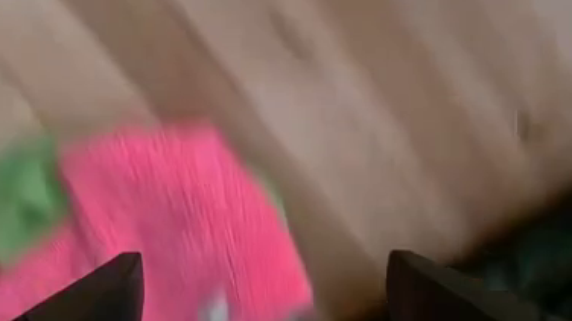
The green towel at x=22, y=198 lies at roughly 24.4 cm from the camera.
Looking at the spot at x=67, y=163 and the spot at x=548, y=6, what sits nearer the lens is the spot at x=67, y=163.
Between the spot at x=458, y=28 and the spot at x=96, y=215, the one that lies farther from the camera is the spot at x=458, y=28.
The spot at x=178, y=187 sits 23.4 cm from the camera.
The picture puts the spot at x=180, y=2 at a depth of 25.1 cm.
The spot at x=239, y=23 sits 25.9 cm from the camera.
